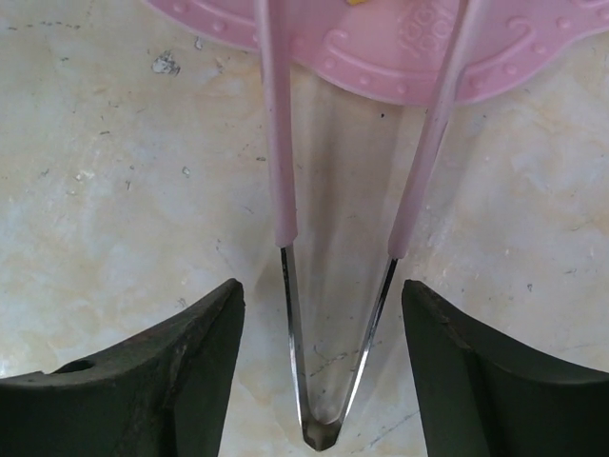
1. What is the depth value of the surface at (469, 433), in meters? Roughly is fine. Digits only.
0.08
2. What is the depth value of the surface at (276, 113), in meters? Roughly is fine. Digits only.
0.15
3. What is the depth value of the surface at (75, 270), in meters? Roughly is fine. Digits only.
0.17
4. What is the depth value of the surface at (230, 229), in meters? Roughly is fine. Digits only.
0.16
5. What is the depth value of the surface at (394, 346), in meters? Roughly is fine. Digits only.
0.16
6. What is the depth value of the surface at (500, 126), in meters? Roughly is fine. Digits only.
0.15
